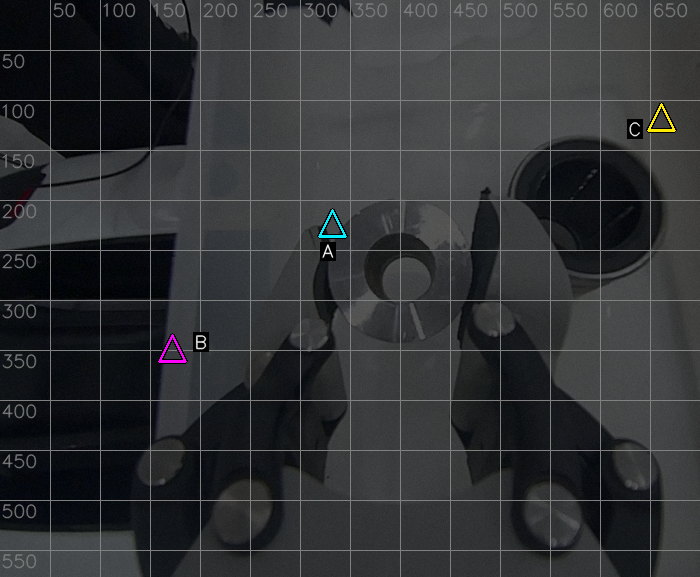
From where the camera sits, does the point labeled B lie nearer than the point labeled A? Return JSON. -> {"answer": true}
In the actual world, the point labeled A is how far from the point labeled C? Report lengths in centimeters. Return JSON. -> {"answer_cm": 17.4}
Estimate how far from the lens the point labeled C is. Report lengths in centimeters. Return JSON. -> {"answer_cm": 16.8}
